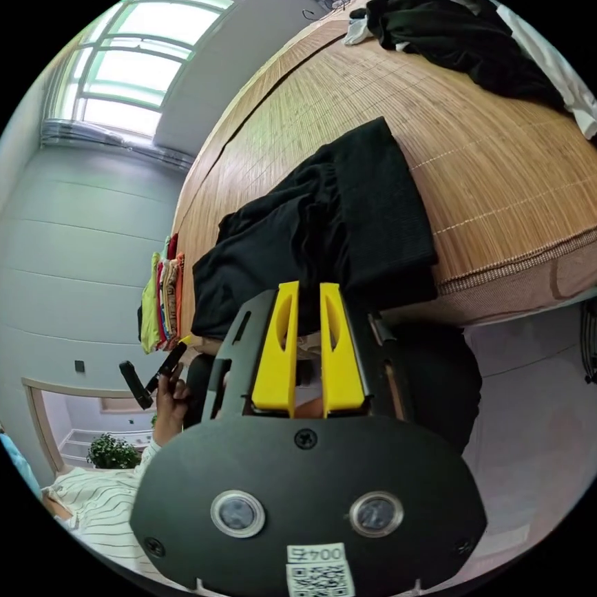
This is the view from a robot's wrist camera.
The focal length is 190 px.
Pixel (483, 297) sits 107 mm from the camera.
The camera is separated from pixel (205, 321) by 419 mm.
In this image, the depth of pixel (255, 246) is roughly 288 mm.
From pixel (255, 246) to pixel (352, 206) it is 177 mm.
